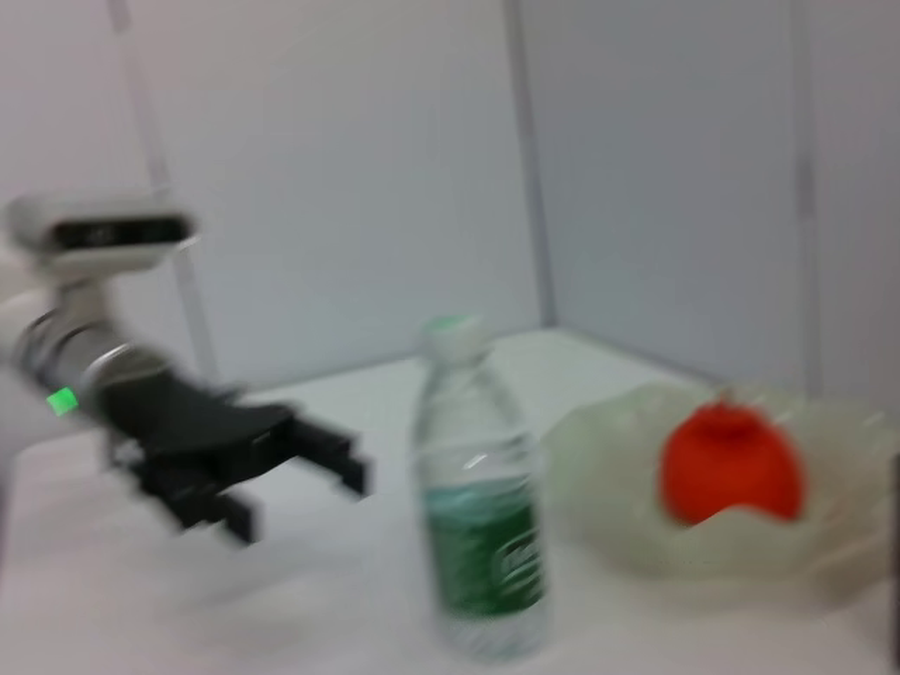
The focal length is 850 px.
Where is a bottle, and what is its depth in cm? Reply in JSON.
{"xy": [478, 494], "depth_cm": 40.7}
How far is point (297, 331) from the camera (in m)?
0.934
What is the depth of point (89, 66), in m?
0.798
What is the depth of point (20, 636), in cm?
50.8
